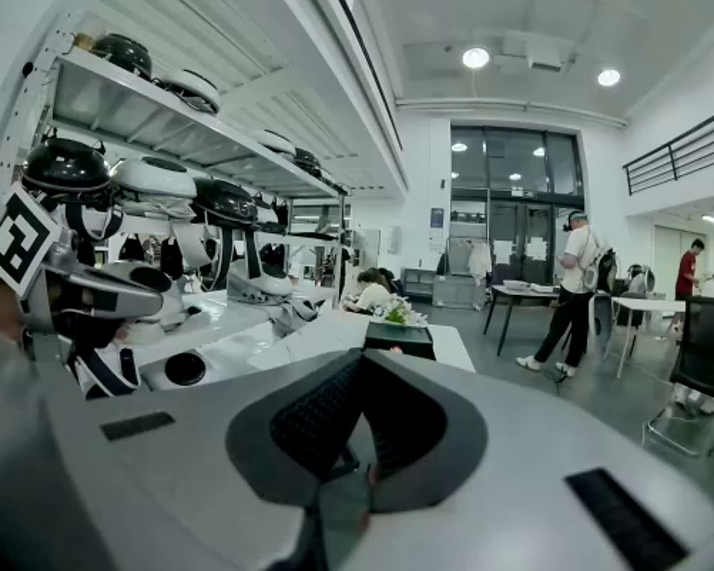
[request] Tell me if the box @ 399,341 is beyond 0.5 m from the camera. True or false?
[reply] True
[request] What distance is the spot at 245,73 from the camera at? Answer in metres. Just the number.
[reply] 1.26
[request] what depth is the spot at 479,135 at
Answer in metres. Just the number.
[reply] 4.13
